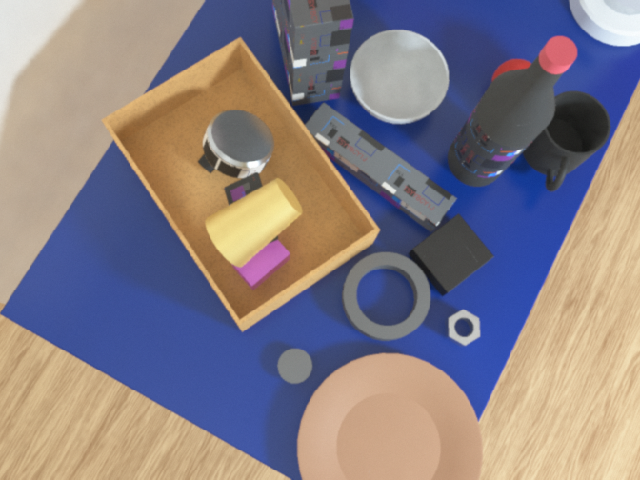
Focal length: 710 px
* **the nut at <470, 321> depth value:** 888 millimetres.
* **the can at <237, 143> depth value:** 869 millimetres.
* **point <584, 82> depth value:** 985 millimetres.
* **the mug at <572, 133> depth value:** 963 millimetres.
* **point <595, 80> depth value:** 987 millimetres.
